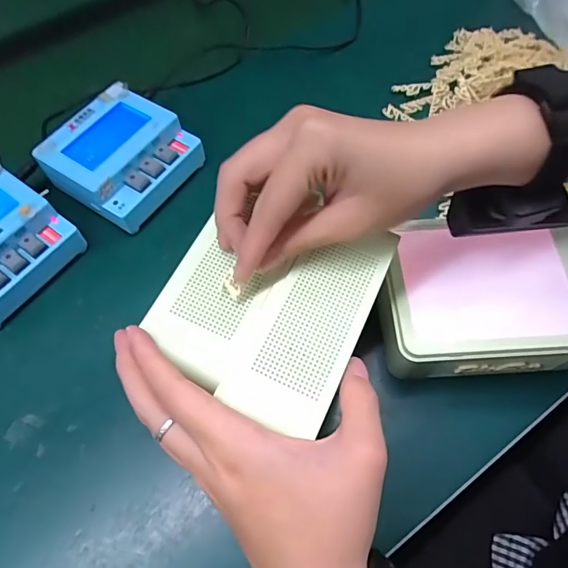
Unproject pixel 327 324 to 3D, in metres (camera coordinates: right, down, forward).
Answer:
(0.023, 0.021, 0.239)

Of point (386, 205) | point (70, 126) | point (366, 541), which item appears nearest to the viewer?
point (366, 541)

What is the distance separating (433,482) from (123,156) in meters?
0.34

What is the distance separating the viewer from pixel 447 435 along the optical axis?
312 mm

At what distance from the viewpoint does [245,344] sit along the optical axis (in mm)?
235

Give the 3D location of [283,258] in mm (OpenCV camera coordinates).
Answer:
(0, -13, 233)

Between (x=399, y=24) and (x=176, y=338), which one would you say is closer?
(x=176, y=338)

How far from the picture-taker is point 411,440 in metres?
0.31

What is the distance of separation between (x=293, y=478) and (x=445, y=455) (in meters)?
0.16

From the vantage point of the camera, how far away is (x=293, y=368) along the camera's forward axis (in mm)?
228

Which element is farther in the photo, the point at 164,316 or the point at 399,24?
the point at 399,24

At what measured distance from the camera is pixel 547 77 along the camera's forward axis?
22.9cm

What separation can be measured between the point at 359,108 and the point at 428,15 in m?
0.33

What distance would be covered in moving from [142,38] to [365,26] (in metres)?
0.37

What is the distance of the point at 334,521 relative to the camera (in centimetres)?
18.6

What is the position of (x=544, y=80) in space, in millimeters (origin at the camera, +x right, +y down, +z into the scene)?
(132, -103, 227)

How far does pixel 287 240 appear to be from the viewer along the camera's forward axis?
0.23 metres

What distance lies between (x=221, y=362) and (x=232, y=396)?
1.9 centimetres

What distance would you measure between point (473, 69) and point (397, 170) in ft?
1.04

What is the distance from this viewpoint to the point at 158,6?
0.59 meters

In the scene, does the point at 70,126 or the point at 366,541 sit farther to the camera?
the point at 70,126

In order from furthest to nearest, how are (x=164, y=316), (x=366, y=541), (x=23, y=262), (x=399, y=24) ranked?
(x=399, y=24)
(x=23, y=262)
(x=164, y=316)
(x=366, y=541)

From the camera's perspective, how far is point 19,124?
1.896 feet
